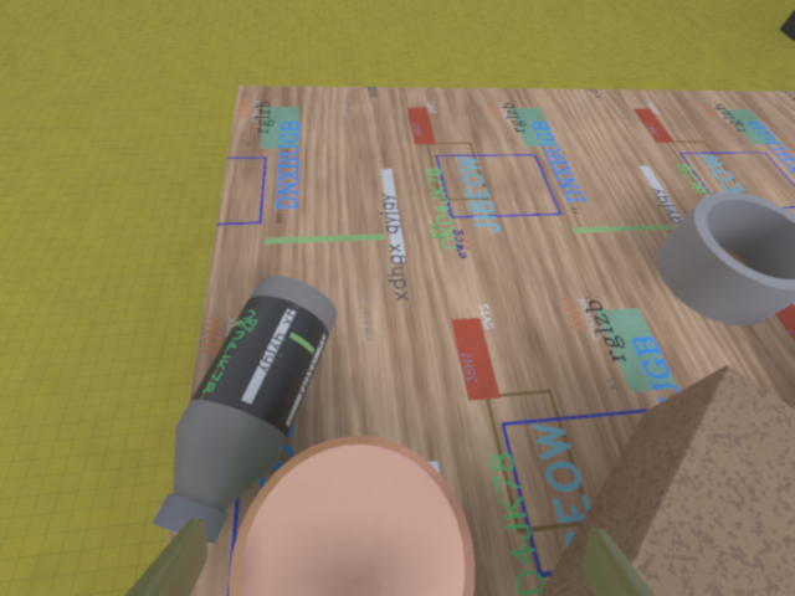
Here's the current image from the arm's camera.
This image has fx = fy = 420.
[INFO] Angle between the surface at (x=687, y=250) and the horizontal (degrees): 90 degrees
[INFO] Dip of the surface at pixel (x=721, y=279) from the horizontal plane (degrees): 90 degrees
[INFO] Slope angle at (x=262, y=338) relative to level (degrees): 2 degrees
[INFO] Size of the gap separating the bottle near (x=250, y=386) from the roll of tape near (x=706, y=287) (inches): 10.3 inches
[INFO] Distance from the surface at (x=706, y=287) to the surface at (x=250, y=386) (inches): 12.5 inches
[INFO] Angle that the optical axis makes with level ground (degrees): 56 degrees
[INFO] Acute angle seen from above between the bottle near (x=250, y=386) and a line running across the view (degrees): 75 degrees
